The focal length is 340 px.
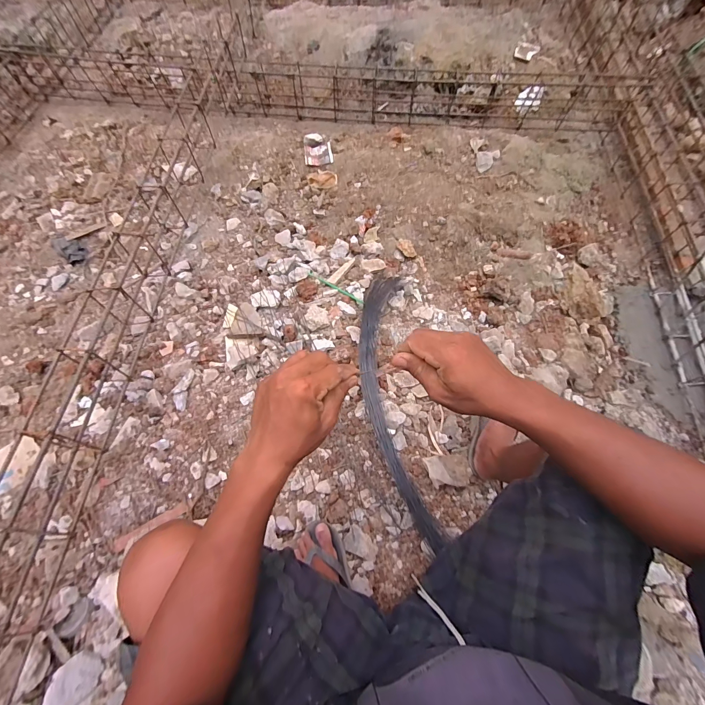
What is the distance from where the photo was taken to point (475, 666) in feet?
1.187

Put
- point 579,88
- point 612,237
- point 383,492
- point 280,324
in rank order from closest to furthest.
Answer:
1. point 383,492
2. point 280,324
3. point 612,237
4. point 579,88

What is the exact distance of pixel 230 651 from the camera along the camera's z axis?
29.3 centimetres

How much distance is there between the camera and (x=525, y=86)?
1440 millimetres

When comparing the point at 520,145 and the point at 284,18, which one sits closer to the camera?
the point at 520,145

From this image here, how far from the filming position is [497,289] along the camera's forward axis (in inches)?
39.56

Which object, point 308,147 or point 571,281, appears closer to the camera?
point 571,281

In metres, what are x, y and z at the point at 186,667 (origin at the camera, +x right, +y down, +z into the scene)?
(-0.132, 0.251, 0.269)

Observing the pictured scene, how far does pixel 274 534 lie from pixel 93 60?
2117mm

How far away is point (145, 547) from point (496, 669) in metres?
0.384

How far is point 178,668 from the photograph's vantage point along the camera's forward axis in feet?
0.883

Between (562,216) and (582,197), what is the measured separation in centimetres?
15.5

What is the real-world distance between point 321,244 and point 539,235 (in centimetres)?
73.7

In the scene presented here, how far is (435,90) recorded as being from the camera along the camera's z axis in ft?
4.689

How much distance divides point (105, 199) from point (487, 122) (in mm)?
1543

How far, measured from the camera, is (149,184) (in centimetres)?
123.2

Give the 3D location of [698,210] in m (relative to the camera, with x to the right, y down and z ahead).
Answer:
(1.120, -0.459, 1.092)

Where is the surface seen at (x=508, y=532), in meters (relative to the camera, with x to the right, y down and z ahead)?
(0.206, 0.237, 0.445)

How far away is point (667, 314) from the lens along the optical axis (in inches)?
40.81

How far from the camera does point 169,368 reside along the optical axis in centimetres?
95.8

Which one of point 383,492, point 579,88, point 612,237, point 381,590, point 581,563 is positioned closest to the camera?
point 581,563

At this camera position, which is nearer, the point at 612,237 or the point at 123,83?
the point at 612,237

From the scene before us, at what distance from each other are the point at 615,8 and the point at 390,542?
2.400 m
